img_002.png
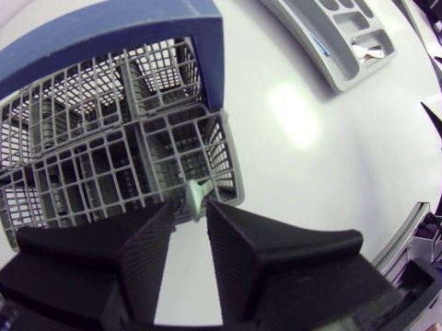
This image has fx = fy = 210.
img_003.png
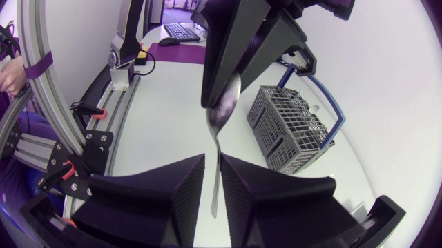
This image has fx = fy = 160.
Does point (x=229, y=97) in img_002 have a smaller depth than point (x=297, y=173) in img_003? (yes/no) yes
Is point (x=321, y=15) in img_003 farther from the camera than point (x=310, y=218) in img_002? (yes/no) yes
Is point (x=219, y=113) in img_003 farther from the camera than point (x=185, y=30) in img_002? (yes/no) yes
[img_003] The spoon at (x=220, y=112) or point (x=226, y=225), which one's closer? spoon at (x=220, y=112)
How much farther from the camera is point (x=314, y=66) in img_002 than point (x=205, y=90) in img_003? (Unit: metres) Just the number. 0.198
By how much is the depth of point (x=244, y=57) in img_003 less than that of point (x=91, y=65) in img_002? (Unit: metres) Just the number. 0.043
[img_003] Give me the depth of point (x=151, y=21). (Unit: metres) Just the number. 3.670
